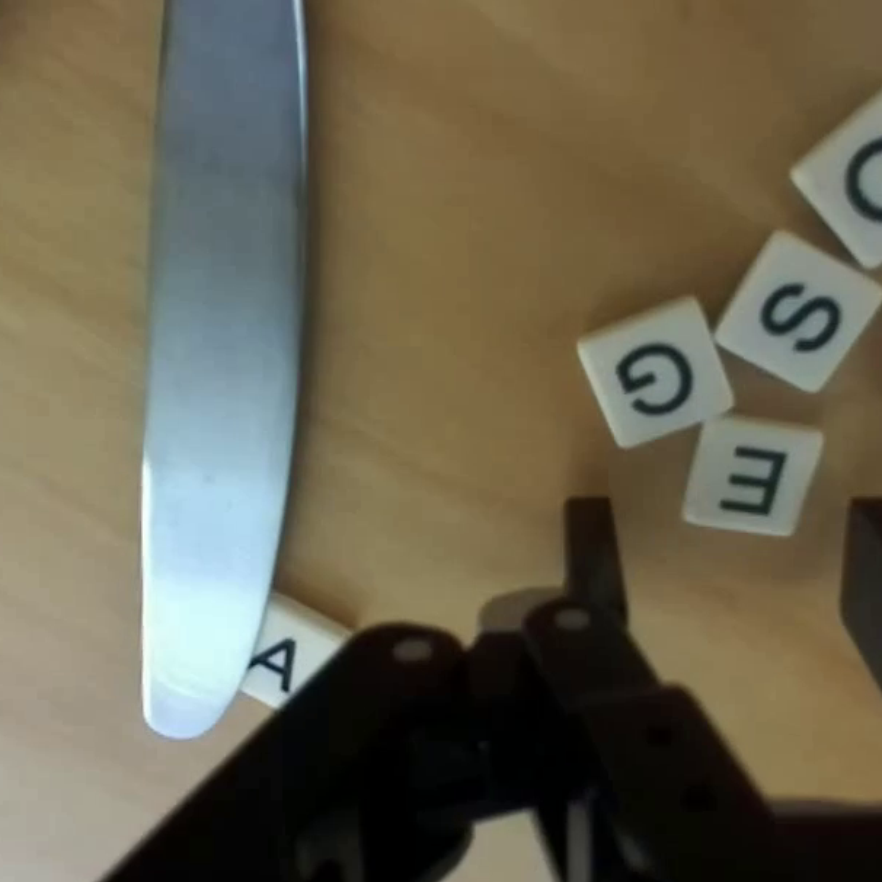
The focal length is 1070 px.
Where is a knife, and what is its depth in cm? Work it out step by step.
Position in the image: (230, 95)
Endpoints: (149, 318), (301, 323)
Apparent span = √((301 - 149)² + (323 - 318)²) = 152 px
Actual span ≈ 2.1 cm
Depth = focal length · actual span / apparent span = 1070 · 2.1 / 152 = 14.8 cm
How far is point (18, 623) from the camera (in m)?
0.18
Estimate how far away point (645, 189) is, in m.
0.15
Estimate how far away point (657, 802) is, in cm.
8.8
